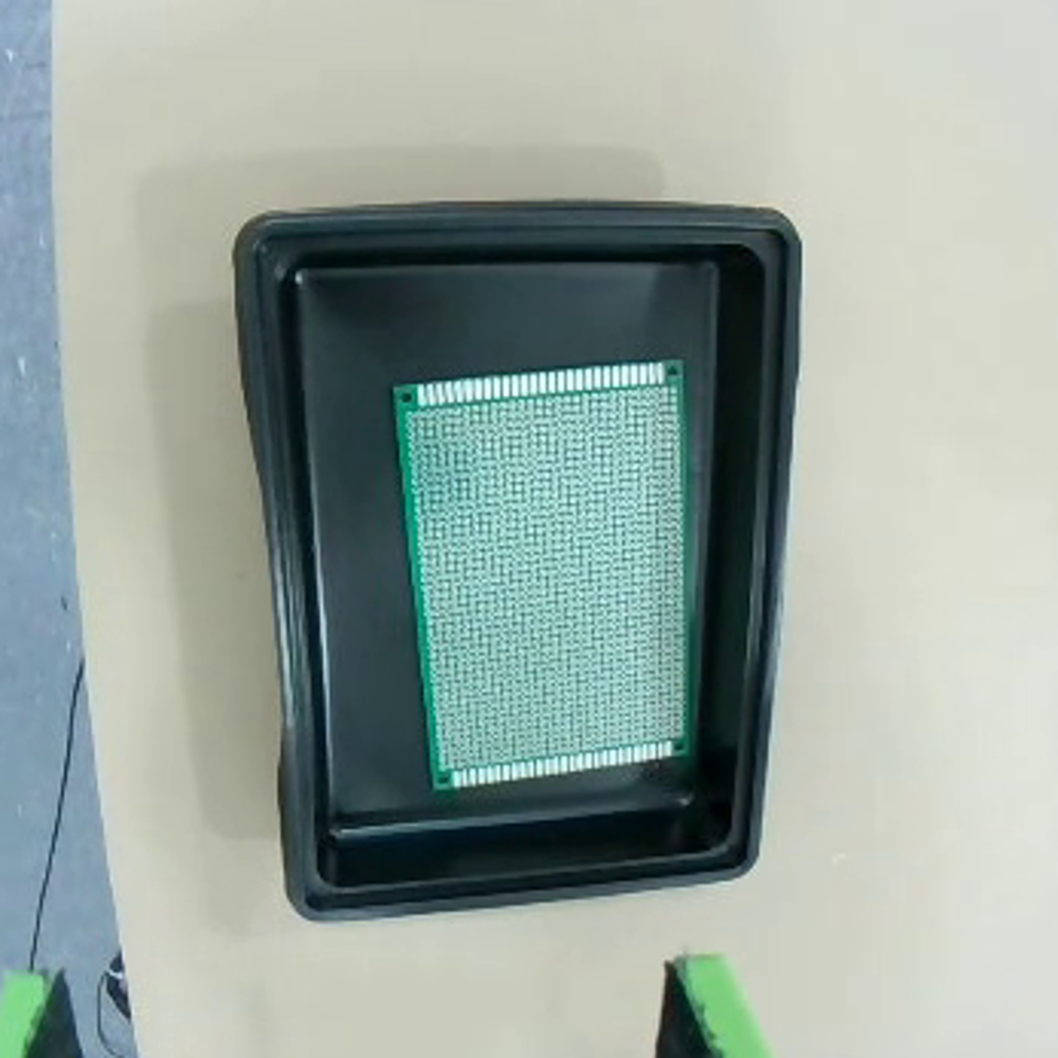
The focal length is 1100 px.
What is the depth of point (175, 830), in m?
0.325
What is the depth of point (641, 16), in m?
0.255
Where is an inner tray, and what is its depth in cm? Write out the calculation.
Location: (364, 300)
Opposite edges: (273, 569), (778, 530)
Span in pixels = √((778 - 273)² + (569 - 530)²) = 507 px
Physical span ≈ 13.1 cm
Distance from the camera = focal length × physical span / span in pixels = 1100 × 13.1 / 507 = 28.4 cm
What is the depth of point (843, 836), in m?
0.348
